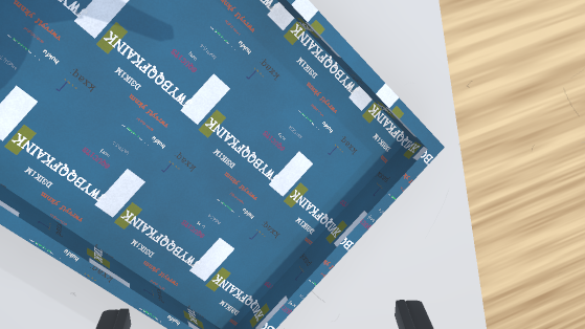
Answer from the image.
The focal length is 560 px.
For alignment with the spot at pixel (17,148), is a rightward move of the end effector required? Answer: nope
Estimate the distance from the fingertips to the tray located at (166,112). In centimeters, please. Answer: ~14.9 cm
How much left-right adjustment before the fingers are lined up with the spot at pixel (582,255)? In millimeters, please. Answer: right: 222 mm
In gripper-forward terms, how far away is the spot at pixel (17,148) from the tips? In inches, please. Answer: ~4.9 in
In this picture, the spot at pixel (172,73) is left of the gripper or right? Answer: left
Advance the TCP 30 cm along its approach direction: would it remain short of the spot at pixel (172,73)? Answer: nope
